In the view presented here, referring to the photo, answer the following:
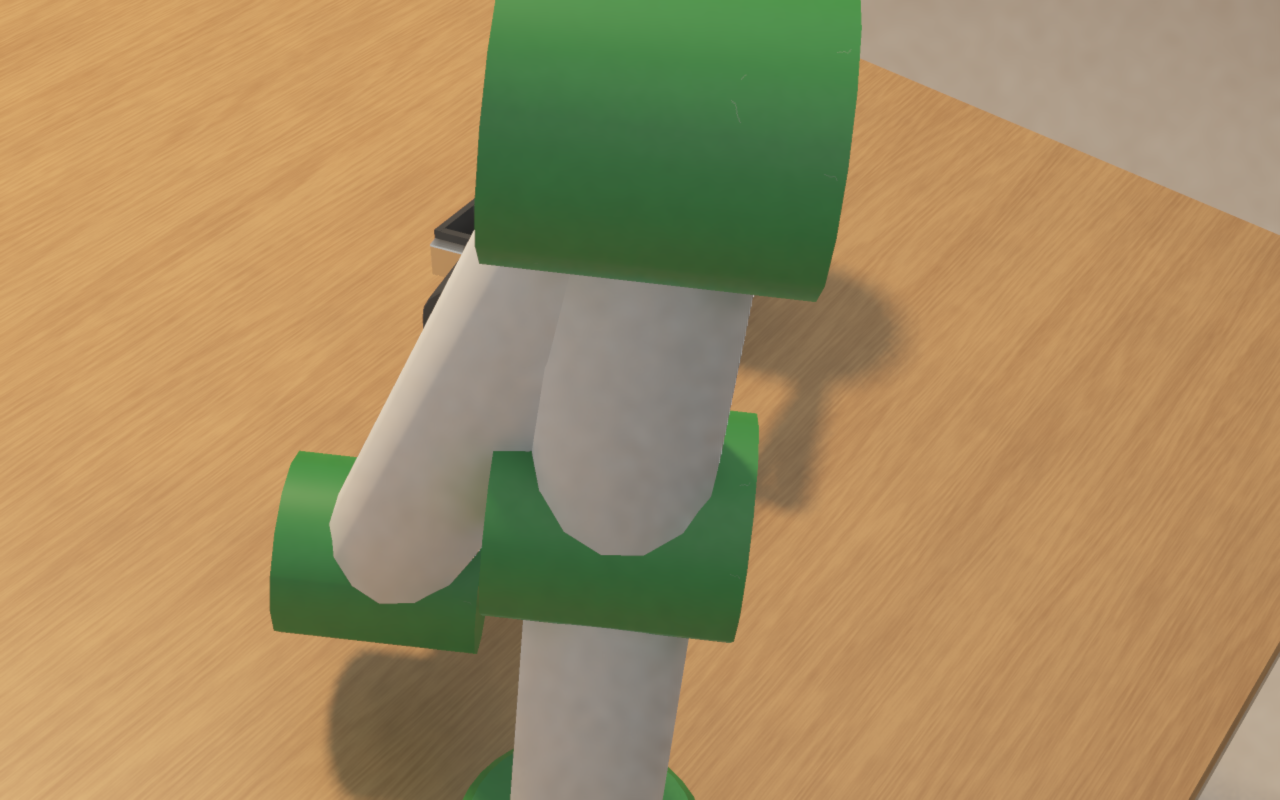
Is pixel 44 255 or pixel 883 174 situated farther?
pixel 883 174

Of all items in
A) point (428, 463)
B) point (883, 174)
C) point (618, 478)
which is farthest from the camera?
point (883, 174)

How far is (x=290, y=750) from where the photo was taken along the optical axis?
2.261 ft

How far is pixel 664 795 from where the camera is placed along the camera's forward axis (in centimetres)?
64.7

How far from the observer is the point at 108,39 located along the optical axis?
3.436 ft

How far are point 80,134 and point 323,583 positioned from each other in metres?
0.437

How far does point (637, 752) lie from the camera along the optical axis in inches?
22.38

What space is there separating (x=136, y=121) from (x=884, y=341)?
42.1cm

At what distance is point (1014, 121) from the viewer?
2.545 metres

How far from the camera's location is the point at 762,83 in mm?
357

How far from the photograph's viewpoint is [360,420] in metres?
0.828

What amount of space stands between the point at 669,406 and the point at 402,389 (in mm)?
115

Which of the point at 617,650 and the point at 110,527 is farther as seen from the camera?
the point at 110,527

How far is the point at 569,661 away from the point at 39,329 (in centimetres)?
42.5

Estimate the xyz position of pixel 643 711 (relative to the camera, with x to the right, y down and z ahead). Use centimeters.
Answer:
(0.1, 9.5, 55.5)

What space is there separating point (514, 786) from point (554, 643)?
0.293 feet

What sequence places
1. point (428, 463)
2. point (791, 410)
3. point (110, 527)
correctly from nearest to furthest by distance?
point (428, 463) < point (110, 527) < point (791, 410)

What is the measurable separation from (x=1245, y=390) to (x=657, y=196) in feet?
2.022

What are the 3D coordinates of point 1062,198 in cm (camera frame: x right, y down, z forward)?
(23.5, -11.2, 101.4)

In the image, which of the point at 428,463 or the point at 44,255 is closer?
the point at 428,463

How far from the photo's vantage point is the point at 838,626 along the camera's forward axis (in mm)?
761

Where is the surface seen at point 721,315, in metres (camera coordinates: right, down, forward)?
(0.018, -0.019, 0.413)

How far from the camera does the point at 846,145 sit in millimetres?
357
